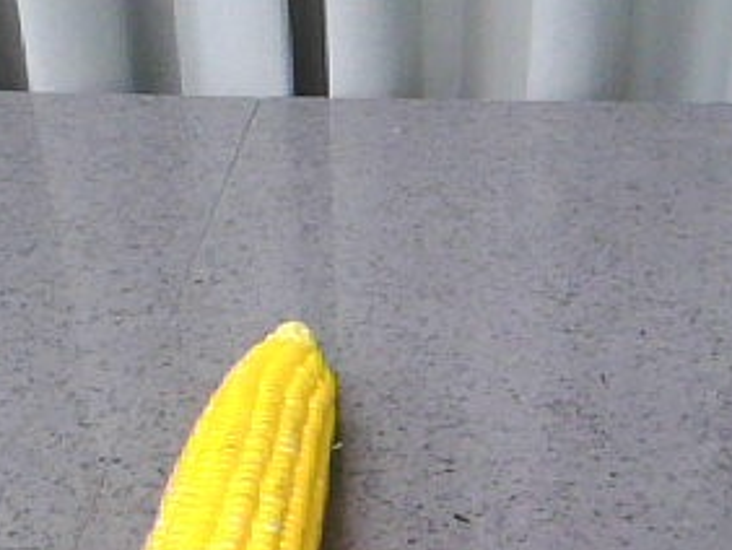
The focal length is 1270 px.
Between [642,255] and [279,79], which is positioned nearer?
[642,255]

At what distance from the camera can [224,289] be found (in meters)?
0.55

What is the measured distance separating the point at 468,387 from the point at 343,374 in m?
0.05

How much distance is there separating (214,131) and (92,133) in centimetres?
6.6

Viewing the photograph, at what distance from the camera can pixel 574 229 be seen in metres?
0.59

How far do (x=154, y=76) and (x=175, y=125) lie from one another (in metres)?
0.09

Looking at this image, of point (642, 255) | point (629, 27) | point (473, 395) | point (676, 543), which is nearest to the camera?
point (676, 543)

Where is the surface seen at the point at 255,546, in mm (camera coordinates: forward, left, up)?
(341, 30, -73)

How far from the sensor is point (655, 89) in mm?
746

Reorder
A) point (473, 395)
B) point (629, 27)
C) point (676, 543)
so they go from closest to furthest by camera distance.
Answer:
1. point (676, 543)
2. point (473, 395)
3. point (629, 27)

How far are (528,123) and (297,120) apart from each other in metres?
0.13

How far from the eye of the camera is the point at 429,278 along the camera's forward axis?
0.56 meters

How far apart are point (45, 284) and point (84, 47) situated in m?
0.24

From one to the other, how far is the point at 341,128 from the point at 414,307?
0.19 m

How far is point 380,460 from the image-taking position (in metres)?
0.45

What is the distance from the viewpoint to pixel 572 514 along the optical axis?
41.9 centimetres

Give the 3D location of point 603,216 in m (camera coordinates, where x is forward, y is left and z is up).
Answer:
(0.605, -0.112, 0.028)

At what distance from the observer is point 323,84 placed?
767 millimetres

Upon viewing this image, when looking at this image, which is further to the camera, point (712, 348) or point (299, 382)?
point (712, 348)

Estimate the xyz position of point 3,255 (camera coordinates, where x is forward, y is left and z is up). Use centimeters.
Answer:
(58.2, 16.4, 0.9)

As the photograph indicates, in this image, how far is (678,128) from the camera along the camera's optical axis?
0.69 metres

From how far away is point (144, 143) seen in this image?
68.8 centimetres
